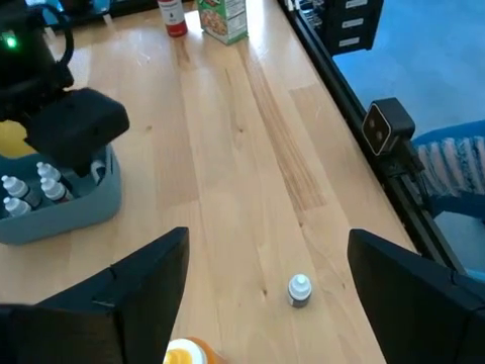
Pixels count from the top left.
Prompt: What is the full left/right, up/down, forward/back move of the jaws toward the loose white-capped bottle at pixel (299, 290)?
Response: right 3.8cm; down 10.8cm; forward 11.4cm

